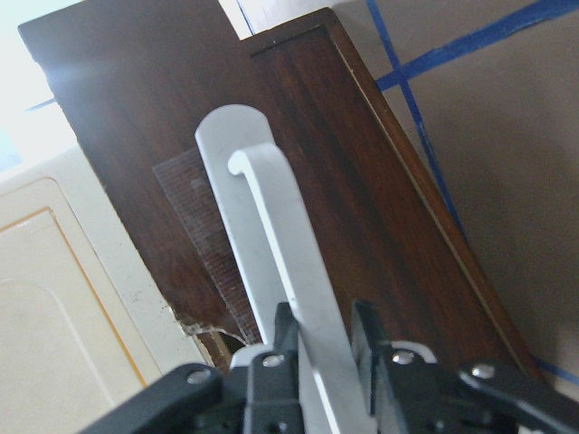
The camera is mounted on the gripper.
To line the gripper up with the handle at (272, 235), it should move 19 millimeters left and 36 millimeters up.
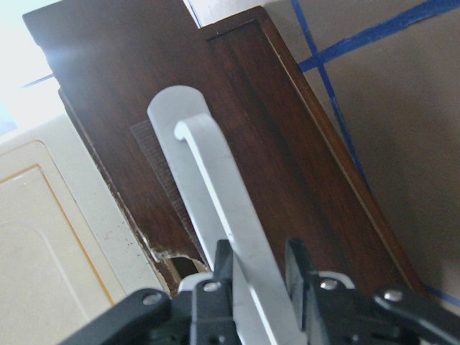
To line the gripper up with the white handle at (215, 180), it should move 20 millimeters left and 38 millimeters up.
